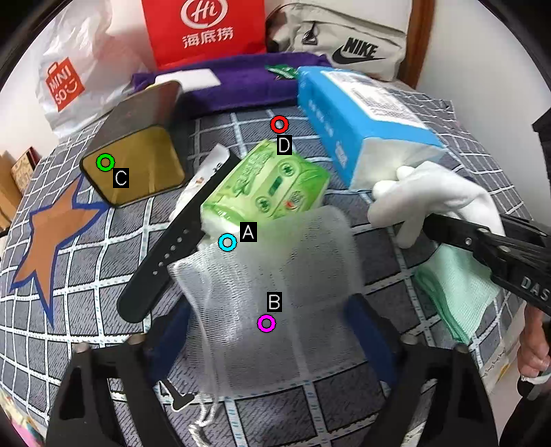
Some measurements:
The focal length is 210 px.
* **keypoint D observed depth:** 8.0 inches
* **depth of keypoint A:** 4.2 inches
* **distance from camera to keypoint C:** 4.3 inches
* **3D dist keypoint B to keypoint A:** 1.9 inches
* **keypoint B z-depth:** 4.3 inches
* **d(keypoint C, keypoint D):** 6.8 inches
